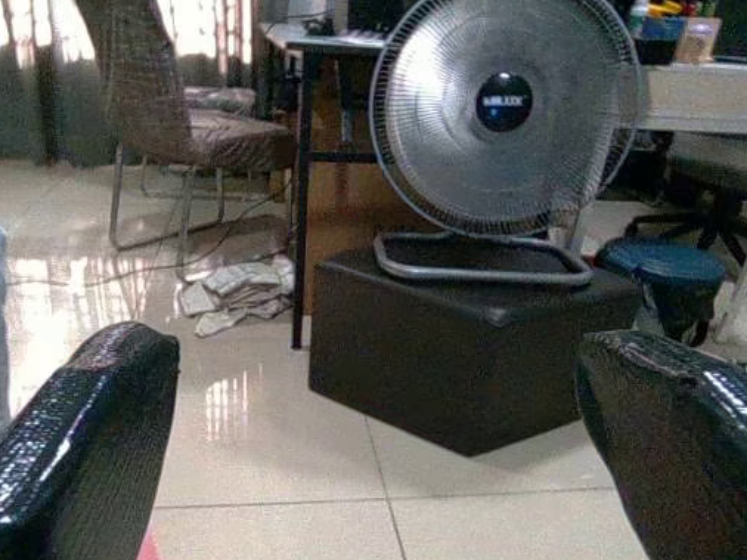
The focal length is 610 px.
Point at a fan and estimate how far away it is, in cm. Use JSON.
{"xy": [504, 108], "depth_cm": 95.4}
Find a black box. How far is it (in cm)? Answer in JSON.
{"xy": [467, 346], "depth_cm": 99.1}
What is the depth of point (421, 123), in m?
1.020
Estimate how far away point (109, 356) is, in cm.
7.8
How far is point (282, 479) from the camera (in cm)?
102.5
